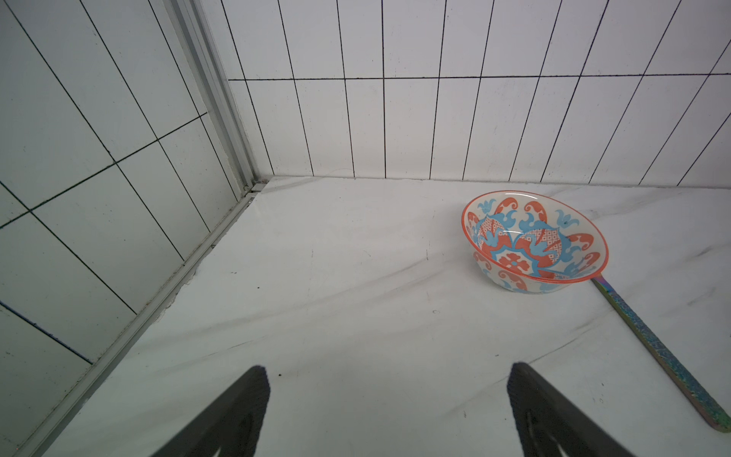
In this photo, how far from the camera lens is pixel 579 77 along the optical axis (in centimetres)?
34.6

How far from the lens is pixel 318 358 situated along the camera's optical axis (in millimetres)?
208

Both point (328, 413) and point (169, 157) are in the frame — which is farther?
point (169, 157)

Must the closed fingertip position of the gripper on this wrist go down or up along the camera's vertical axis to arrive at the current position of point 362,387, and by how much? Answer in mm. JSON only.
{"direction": "down", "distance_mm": 59}

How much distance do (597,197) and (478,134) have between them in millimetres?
183

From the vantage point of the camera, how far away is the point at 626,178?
1.359 ft

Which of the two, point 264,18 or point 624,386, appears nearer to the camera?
point 624,386

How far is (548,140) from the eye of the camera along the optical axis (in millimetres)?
394

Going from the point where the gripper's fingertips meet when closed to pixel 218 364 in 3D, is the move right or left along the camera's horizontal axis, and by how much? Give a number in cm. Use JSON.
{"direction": "left", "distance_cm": 13.0}

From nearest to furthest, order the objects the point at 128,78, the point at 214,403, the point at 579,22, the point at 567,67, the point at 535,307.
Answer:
the point at 214,403
the point at 535,307
the point at 128,78
the point at 579,22
the point at 567,67

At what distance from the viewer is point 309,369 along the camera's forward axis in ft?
0.662

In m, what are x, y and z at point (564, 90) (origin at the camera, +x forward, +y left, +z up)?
(0.356, -0.257, 0.181)

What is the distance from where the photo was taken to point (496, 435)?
76 mm

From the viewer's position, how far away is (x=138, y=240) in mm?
299

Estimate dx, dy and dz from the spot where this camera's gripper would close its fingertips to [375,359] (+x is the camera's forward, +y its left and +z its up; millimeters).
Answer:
(111, 2, -47)

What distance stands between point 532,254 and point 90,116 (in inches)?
18.21

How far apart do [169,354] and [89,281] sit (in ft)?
0.412

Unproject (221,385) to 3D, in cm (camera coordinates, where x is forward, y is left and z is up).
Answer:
(19.6, 12.0, -11.1)

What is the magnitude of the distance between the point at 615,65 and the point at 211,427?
508mm

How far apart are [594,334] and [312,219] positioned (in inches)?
12.30

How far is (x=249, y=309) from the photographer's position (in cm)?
24.3

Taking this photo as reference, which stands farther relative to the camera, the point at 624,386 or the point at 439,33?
the point at 439,33

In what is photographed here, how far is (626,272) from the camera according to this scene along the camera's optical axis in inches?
10.29

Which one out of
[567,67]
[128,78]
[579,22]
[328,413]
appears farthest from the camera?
[567,67]

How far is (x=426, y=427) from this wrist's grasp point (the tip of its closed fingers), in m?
0.111

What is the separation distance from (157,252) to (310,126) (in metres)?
0.266

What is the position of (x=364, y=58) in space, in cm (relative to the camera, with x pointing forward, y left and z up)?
(35.5, 1.8, 22.3)
